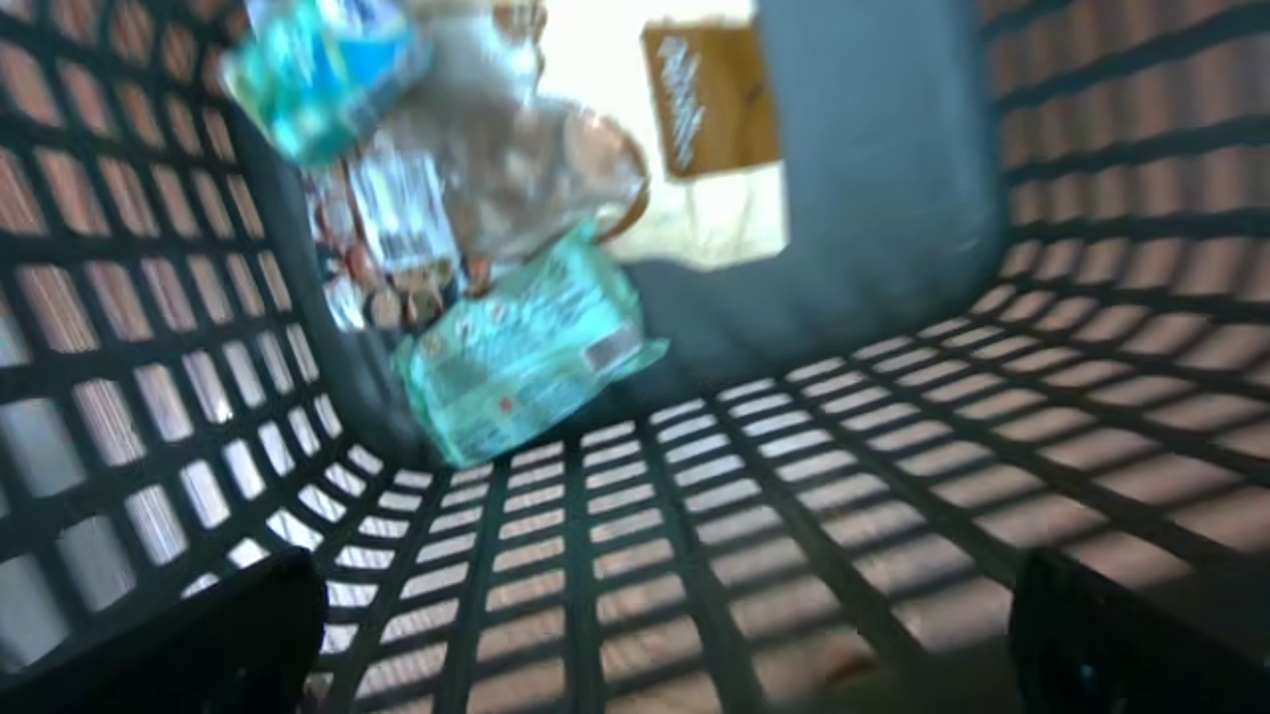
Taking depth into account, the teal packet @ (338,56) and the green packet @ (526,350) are 14.5 centimeters apart.
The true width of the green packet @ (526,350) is 6.9 centimeters.
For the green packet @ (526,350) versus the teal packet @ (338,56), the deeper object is the green packet.
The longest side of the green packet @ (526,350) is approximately 12.3 centimeters.
